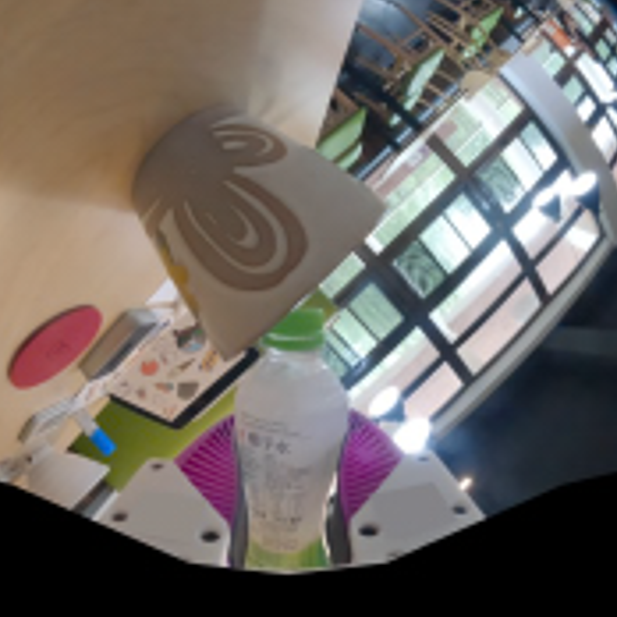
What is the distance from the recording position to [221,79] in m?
0.13

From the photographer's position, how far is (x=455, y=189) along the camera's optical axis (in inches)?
109.00

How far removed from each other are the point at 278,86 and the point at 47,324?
0.770ft

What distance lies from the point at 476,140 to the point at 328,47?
139.21 inches

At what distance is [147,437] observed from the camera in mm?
1058

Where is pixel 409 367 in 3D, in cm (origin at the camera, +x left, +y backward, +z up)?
(-107.2, -313.0, -62.1)

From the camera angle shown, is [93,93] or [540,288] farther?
[540,288]

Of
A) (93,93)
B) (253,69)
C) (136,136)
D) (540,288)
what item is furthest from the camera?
(540,288)

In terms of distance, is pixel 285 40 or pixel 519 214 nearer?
pixel 285 40

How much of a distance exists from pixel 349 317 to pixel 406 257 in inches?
32.54

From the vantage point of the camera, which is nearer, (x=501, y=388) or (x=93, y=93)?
(x=93, y=93)

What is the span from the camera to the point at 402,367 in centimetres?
313.3

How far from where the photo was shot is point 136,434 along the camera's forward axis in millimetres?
1050

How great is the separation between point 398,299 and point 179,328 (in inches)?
108.73

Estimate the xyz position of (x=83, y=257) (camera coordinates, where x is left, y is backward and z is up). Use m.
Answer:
(0.140, -0.154, 0.031)

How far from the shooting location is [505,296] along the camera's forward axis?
287.8 centimetres

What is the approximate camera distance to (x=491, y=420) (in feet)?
9.01

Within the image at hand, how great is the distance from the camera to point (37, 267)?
0.383ft

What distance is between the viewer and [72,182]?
0.333ft

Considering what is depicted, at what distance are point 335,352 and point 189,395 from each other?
2.61m

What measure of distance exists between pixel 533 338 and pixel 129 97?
3.77m

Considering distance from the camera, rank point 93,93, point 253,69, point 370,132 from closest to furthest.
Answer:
1. point 93,93
2. point 253,69
3. point 370,132

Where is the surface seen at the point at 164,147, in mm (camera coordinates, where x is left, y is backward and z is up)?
(73, -131, 82)
